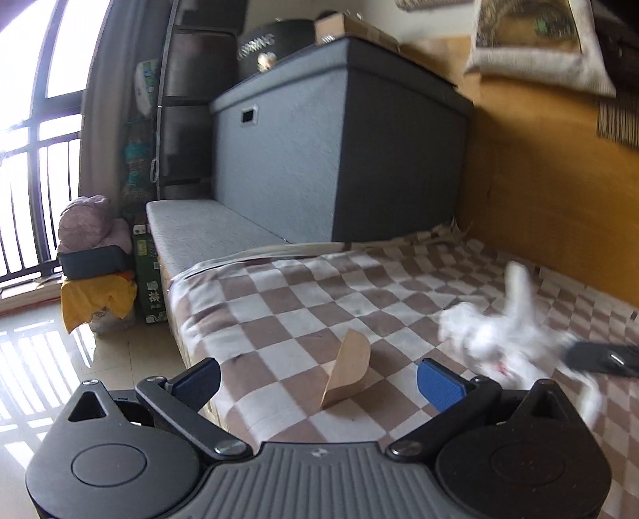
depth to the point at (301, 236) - 514 mm
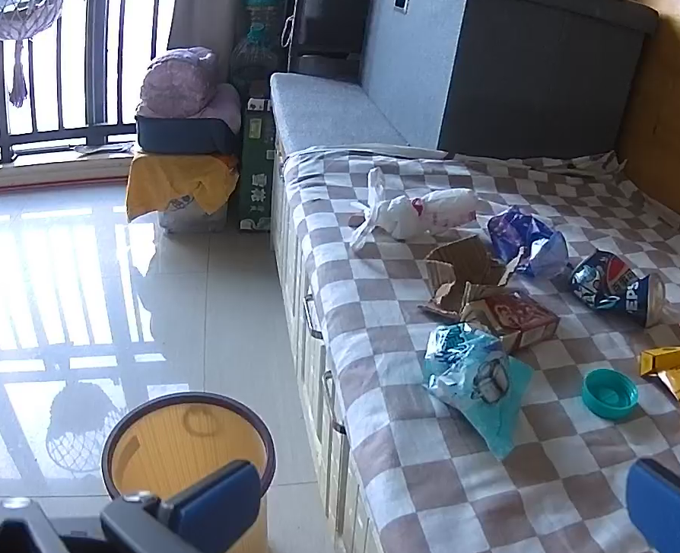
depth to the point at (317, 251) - 629 mm
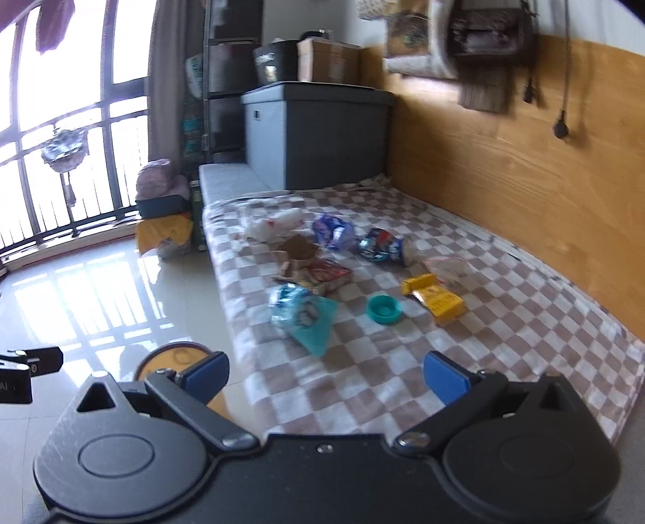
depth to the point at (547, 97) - 405 mm
